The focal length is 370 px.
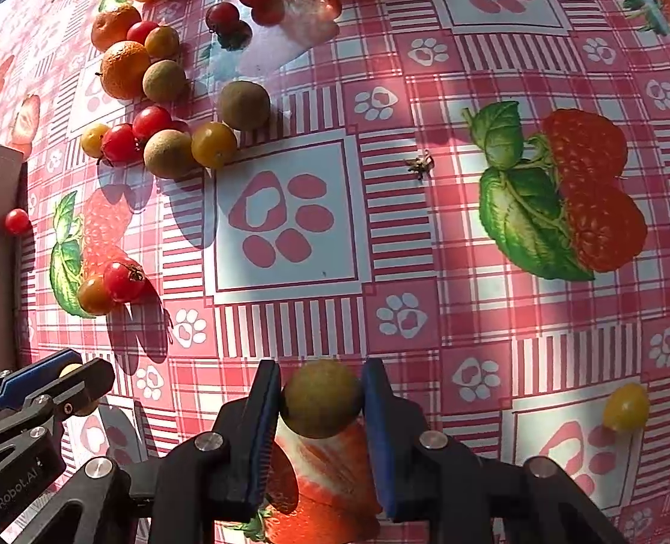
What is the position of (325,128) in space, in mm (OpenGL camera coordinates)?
(-4, 63, -154)

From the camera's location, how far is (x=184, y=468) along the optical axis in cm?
6.3

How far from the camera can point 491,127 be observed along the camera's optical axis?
0.14 m

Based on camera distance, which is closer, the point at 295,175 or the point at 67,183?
the point at 295,175

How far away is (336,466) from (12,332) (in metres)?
0.25

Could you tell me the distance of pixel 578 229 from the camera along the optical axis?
128 millimetres

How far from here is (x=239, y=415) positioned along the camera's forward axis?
0.284 ft

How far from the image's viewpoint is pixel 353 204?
149 mm

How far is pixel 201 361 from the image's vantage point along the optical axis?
0.16m

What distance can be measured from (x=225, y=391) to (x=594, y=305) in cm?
16.4

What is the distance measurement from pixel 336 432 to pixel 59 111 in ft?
0.94

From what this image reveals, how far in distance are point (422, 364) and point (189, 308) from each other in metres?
0.10

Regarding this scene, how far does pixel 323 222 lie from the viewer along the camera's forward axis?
0.497 feet

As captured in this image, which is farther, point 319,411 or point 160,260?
point 160,260

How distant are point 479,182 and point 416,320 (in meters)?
0.06

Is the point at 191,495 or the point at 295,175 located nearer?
the point at 191,495

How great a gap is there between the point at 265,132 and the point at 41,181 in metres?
0.18

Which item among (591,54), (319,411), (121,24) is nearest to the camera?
(319,411)

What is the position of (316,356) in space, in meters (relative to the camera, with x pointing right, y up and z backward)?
(-0.007, -0.034, -0.148)

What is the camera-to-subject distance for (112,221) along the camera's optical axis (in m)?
0.18

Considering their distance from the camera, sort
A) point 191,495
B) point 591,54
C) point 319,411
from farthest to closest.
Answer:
point 591,54 → point 319,411 → point 191,495

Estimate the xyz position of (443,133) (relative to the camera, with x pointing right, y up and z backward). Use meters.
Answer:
(0.046, 0.058, -0.143)

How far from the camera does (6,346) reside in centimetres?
18.4
